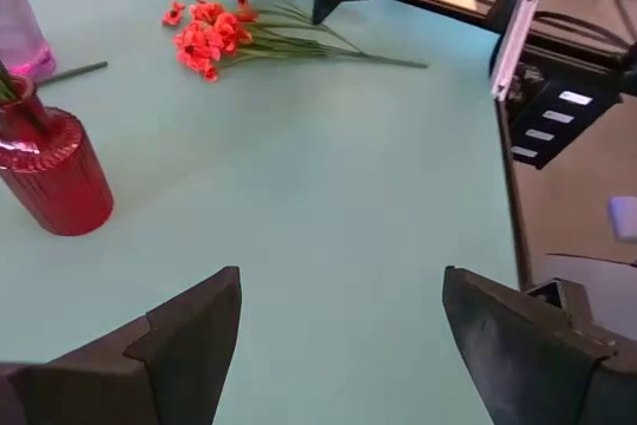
- Suppose the picture is drawn on a screen starting at its top row. Which shows up first, the pink vase near (5,17) or the red vase near (39,154)?
- the pink vase
- Of the gripper's right or left sides in the wrist camera view, which one has the red vase near (39,154)?
- left
- After exchanging the two side halves of this picture, would the right half contain the pink vase near (5,17)?
- yes
